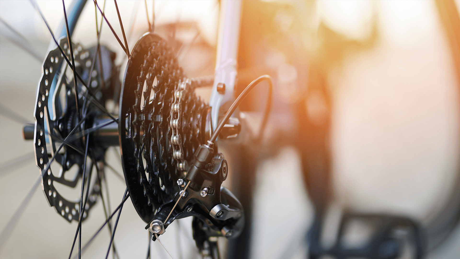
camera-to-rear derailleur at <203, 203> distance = 21.4 centimeters.
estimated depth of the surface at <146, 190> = 20.9 centimeters.
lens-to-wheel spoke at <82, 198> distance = 23.6 centimeters.
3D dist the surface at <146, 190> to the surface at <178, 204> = 2.5 centimeters.
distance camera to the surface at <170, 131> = 22.6 centimeters.
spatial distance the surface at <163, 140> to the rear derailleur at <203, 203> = 5.6 centimeters.
